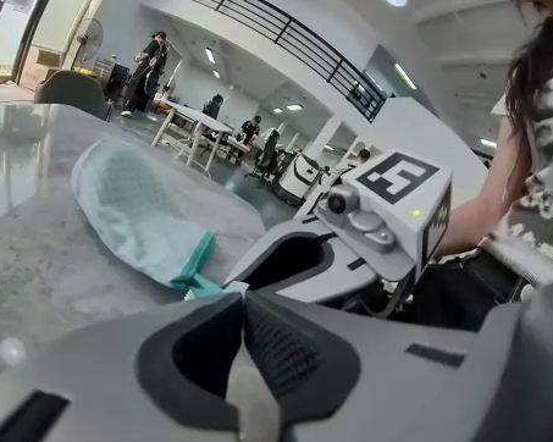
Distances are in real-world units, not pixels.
<question>The spot at x=328, y=84 and the spot at x=138, y=131: distance? Roughly is fine.</question>
<answer>~14 feet</answer>
<question>I wonder if the spot at x=342, y=117 is further away from the camera than the spot at x=245, y=101. Reply YES or NO.</question>
<answer>NO</answer>
<question>Does the camera see the spot at x=194, y=177 from a shorter distance than the spot at x=333, y=53? Reply YES or NO.</question>
<answer>YES</answer>
<question>How far does the spot at x=138, y=131 lie from the point of view of this shot? Roughly is fine.</question>
<answer>~7 feet</answer>
<question>Farther one, the spot at x=245, y=219 or the spot at x=328, y=84?</question>
<answer>the spot at x=328, y=84</answer>
<question>How far is the spot at x=342, y=117 located from the spot at x=245, y=219? Roughly is fine.</question>
<answer>~16 feet</answer>
